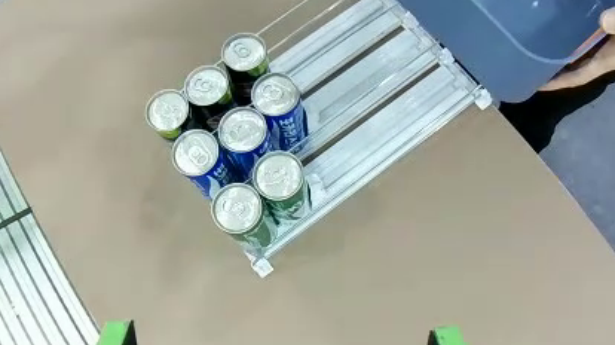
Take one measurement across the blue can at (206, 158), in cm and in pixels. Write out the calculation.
Physical size ≈ 4.5 cm
Endpoints: (188, 177), (219, 147)
Size in pixels = sqrt((219 - 188)^2 + (177 - 147)^2) = 43 px
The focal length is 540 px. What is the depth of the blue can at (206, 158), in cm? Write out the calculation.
Distance from the camera = focal length * physical size / size in pixels = 540 * 4.5 / 43 = 56.5 cm
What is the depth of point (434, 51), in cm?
69.8
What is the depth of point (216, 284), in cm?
66.5
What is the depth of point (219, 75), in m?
0.599
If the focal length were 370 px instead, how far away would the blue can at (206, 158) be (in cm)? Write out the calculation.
Distance from the camera = focal length * physical size / size in pixels = 370 * 4.5 / 43 = 38.7 cm
